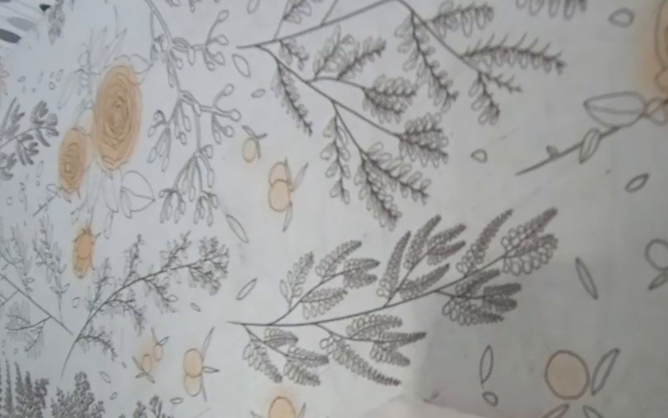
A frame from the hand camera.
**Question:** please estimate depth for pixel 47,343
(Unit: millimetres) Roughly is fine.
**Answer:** It's about 273 millimetres away.

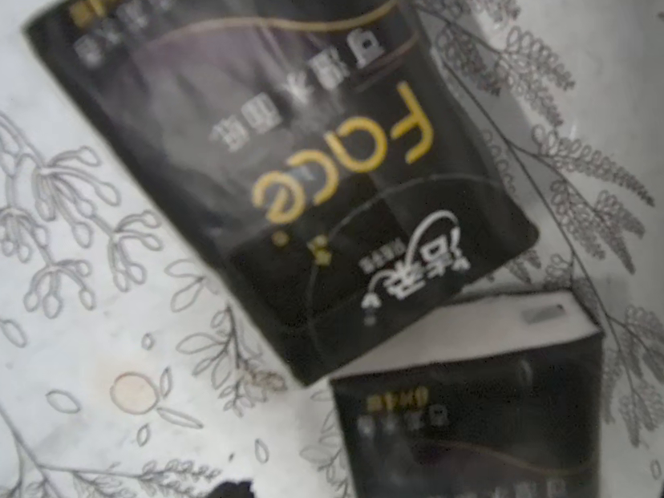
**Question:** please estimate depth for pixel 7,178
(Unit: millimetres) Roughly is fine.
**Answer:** It's about 110 millimetres away.

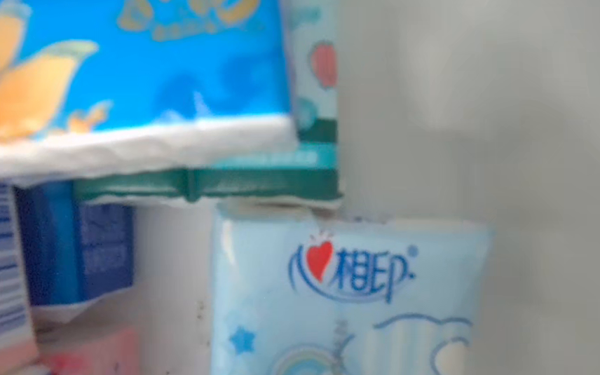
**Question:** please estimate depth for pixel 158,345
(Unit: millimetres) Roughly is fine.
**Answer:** It's about 120 millimetres away.

